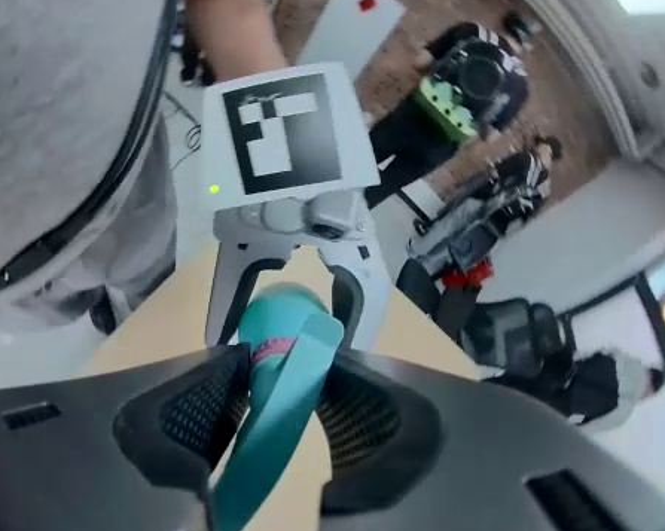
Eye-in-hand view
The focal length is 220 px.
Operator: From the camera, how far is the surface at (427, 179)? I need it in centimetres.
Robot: 252.6 centimetres, roughly.
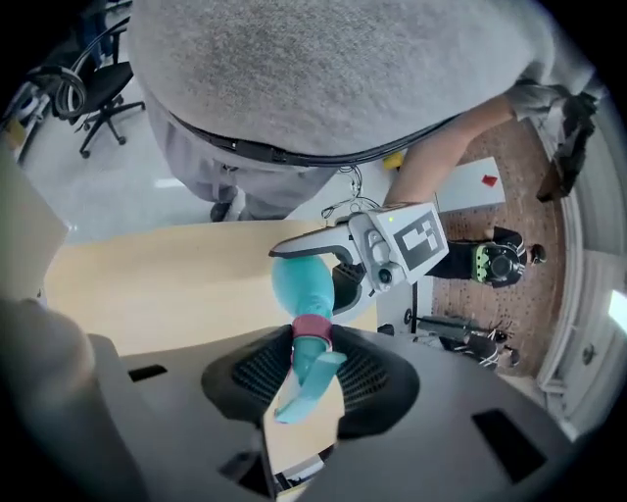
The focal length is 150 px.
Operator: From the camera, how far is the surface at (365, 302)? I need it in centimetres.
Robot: 18.4 centimetres, roughly.
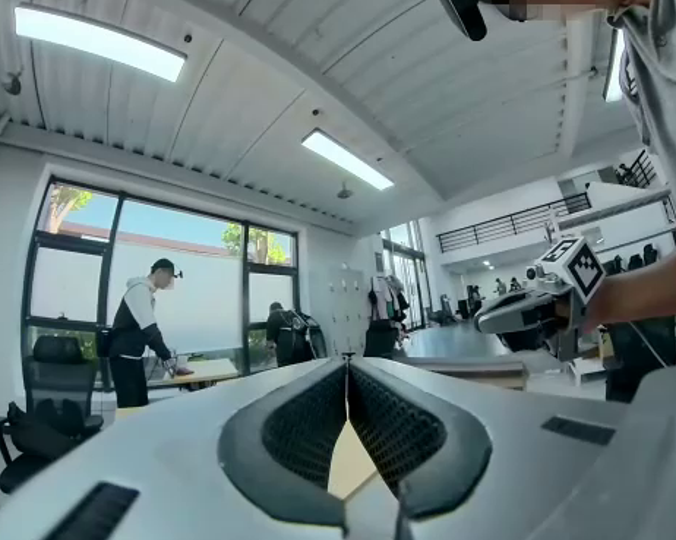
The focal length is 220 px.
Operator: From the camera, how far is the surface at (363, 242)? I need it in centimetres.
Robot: 484.5 centimetres, roughly.
